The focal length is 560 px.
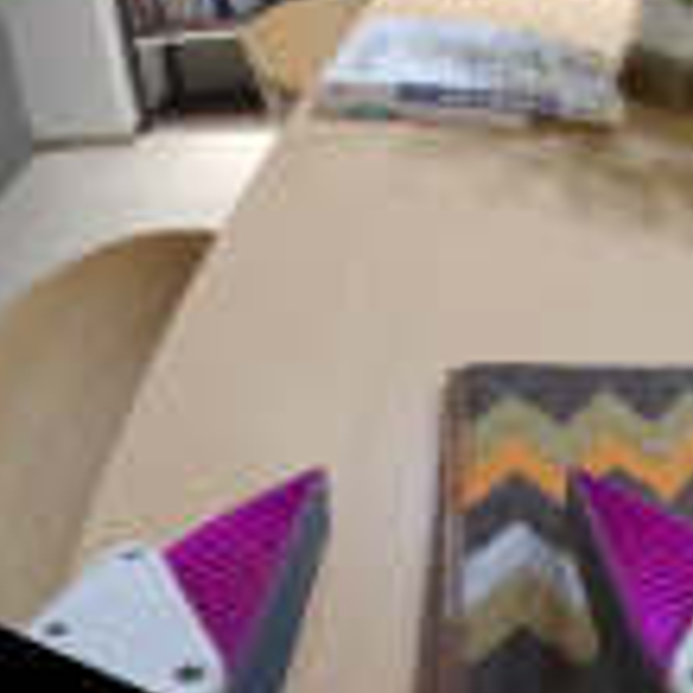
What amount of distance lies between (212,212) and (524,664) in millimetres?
1685

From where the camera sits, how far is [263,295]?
321 millimetres

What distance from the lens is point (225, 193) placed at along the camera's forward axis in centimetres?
175.5

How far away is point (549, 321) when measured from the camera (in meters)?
0.284

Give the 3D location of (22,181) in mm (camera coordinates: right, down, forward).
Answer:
(-1420, -623, 2002)

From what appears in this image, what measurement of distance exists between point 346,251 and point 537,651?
0.817ft

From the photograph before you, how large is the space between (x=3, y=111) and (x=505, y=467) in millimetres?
2461

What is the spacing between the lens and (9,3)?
160.5cm

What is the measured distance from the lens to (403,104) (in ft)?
1.409

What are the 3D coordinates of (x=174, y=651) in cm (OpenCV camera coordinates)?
(-3.1, 5.3, 8.1)

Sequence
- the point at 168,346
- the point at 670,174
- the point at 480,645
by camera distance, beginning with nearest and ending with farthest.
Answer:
the point at 480,645
the point at 168,346
the point at 670,174

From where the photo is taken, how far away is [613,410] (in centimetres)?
22.2

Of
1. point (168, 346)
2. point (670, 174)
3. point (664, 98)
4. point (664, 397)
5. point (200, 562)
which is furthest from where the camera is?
point (664, 98)

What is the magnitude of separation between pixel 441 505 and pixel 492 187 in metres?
0.240

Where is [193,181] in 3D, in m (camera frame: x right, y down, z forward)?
(-0.544, -0.550, 1.826)

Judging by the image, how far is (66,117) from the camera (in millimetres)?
2009

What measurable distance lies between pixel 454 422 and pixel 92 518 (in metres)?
0.175

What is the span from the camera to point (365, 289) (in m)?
0.315

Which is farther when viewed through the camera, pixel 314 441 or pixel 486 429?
pixel 314 441

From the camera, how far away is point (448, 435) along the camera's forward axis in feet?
0.750

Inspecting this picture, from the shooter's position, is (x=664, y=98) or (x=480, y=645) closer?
(x=480, y=645)

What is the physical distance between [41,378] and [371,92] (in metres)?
0.354

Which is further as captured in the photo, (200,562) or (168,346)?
(168,346)
